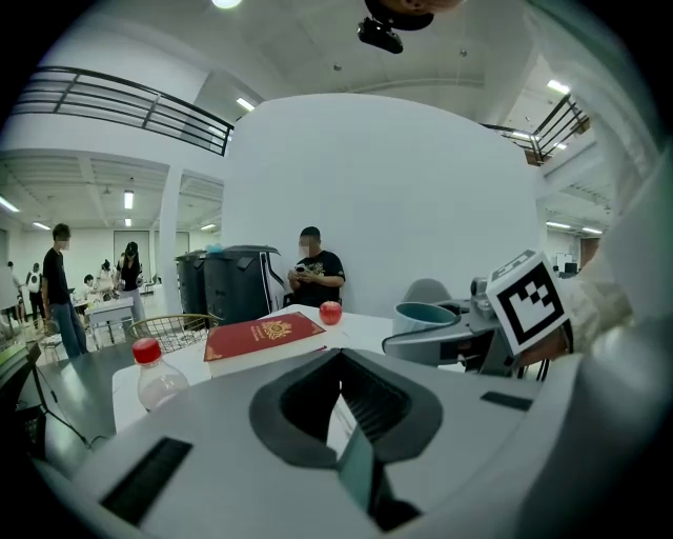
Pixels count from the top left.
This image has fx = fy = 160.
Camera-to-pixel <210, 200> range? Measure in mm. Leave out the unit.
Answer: 2995
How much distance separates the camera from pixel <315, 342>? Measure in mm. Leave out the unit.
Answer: 375
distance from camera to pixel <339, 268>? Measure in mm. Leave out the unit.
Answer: 1356
